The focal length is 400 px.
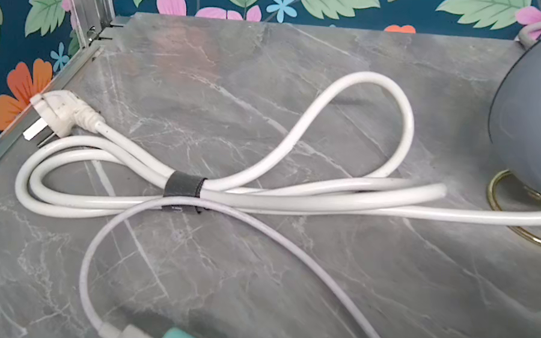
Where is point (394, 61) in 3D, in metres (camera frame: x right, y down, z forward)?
(0.107, -0.091, 0.374)

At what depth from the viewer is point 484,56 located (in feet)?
1.27

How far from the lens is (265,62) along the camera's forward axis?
37.4 cm

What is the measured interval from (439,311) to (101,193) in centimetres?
19.9

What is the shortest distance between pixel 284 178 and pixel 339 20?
0.25 m

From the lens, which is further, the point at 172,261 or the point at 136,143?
the point at 136,143

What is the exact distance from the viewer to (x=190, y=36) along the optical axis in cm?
41.0

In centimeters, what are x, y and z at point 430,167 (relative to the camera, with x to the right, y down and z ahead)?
(10.1, -0.2, 27.6)

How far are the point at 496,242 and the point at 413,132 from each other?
0.09 meters

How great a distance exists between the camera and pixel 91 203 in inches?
9.14

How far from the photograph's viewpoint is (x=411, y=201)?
248 millimetres

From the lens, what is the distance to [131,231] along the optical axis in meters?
0.23

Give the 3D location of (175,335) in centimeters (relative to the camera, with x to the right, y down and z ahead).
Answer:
(-3.6, 5.7, 14.8)

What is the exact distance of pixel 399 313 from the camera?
207 millimetres

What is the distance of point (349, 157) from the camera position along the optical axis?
27.9 centimetres

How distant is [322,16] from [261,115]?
189 millimetres

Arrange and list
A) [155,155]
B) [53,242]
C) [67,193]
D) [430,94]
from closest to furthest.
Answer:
[53,242] → [67,193] → [155,155] → [430,94]

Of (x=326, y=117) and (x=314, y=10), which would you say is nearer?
(x=326, y=117)

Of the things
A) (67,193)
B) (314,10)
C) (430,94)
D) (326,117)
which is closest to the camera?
(67,193)

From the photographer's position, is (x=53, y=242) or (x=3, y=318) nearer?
(x=3, y=318)

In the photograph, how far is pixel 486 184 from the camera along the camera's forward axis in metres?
0.27

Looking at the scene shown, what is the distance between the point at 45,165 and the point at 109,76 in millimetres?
129

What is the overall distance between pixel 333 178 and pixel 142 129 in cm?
14.5
